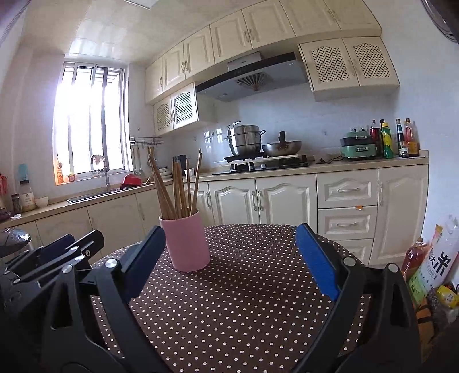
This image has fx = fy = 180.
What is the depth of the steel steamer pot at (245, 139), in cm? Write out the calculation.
Real size ≈ 27.7 cm
Opposite edges: (228, 140), (260, 140)
Size in pixels = 260 - 228 = 32 px
Depth = focal length · real size / size in pixels = 180 · 27.7 / 32 = 155.8 cm
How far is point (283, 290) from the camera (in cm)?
21.3
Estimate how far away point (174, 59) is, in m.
1.60
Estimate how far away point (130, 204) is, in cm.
120.8
